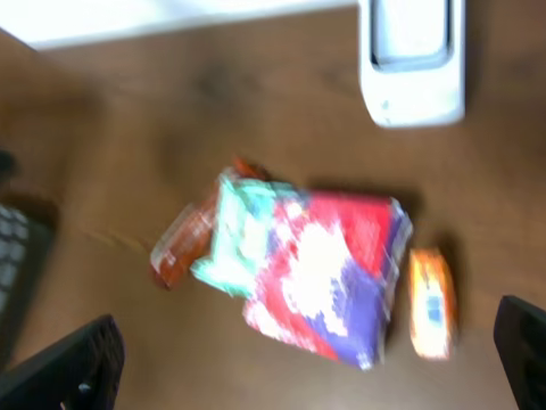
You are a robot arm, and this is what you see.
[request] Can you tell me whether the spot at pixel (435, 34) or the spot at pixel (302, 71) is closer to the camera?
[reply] spot at pixel (435, 34)
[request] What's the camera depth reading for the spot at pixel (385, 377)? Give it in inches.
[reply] 12.6
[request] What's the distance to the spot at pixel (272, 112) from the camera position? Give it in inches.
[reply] 18.2
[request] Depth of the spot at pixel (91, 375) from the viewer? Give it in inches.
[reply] 3.4
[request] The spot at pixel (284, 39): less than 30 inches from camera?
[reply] Yes
